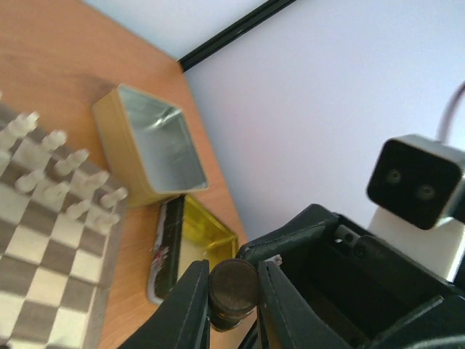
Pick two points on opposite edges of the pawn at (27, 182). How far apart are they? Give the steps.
True size ≈ 3.0 cm
Edge pixels: (16, 188), (44, 175)
Size in pixels = √((44 - 16)² + (188 - 175)²) = 31 px
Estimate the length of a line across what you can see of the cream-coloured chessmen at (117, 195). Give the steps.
True size ≈ 3.6 cm
Edge pixels: (101, 204), (127, 191)
Size in pixels = √((127 - 101)² + (204 - 191)²) = 29 px
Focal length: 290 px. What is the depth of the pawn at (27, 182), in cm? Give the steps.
Distance = focal length · true size / size in pixels = 290 · 3.0 / 31 = 28.1 cm
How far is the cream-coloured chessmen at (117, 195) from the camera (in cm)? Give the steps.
Distance = focal length · true size / size in pixels = 290 · 3.6 / 29 = 36.0 cm
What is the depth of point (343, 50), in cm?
72.7
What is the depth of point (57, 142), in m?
0.278
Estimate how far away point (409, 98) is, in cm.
67.2
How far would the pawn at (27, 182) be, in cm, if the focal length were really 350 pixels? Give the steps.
Distance = focal length · true size / size in pixels = 350 · 3.0 / 31 = 33.9 cm
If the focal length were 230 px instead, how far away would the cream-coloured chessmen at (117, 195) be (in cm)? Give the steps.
Distance = focal length · true size / size in pixels = 230 · 3.6 / 29 = 28.6 cm
